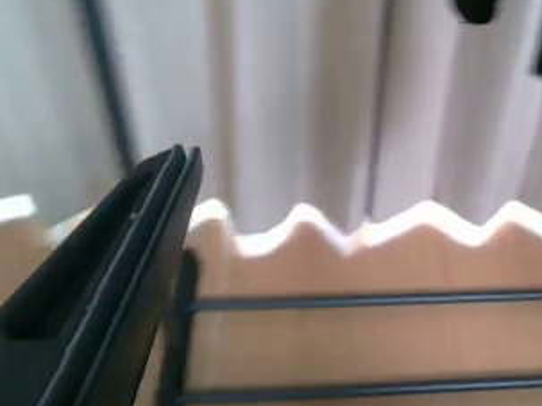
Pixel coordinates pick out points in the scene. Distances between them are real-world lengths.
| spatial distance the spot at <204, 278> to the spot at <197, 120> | 0.294m. |
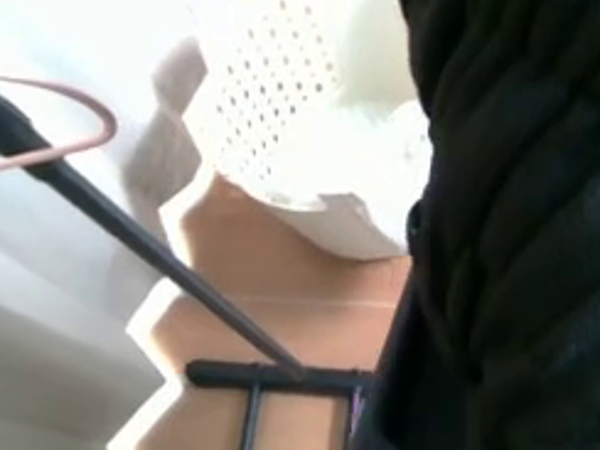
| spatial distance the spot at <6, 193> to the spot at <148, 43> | 0.417m. |
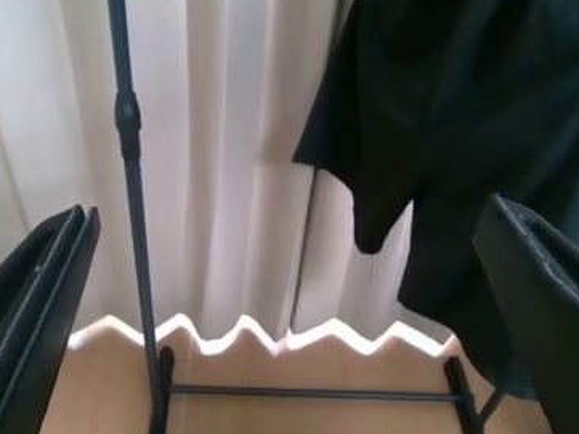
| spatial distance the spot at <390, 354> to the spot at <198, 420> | 0.573m. |
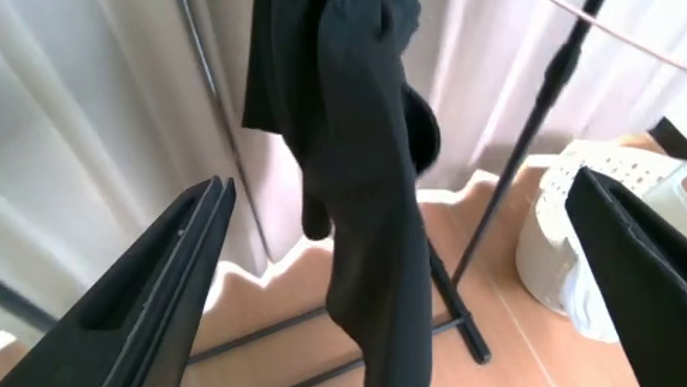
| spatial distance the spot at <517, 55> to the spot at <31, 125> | 0.961m. |
